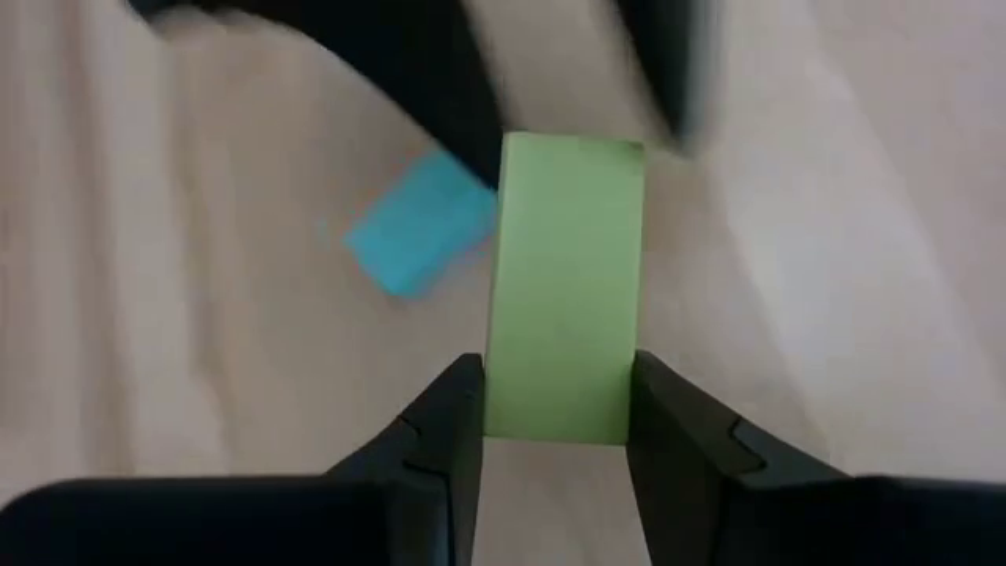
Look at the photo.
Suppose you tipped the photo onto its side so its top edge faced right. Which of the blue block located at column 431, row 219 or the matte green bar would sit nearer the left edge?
the matte green bar
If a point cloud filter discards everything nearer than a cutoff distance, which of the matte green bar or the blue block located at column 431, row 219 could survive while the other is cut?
the blue block
